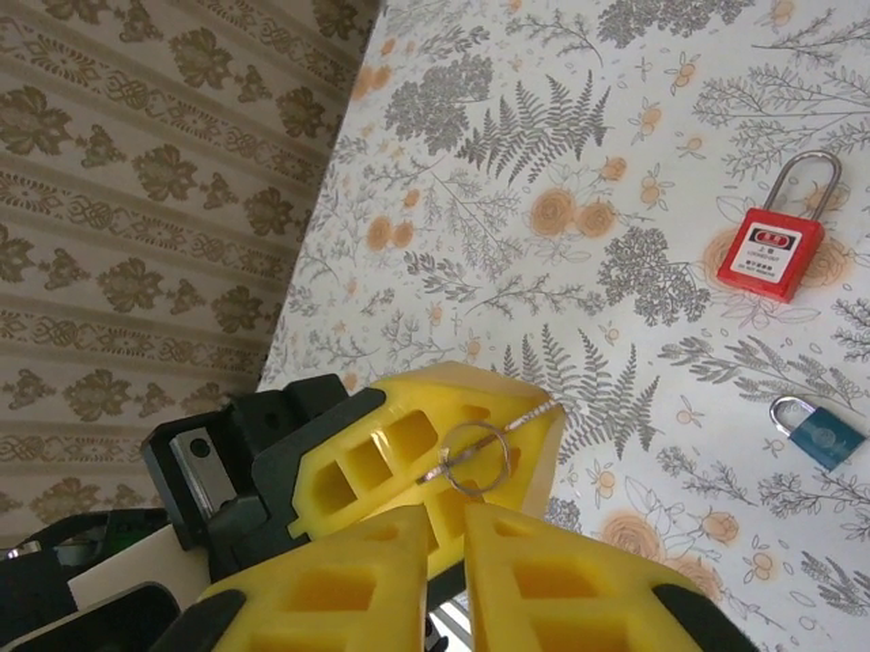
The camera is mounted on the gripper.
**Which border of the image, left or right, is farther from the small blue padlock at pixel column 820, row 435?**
left

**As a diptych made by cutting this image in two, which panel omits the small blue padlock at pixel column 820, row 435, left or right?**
left

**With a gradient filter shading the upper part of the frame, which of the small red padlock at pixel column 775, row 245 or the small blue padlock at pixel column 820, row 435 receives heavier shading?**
the small red padlock

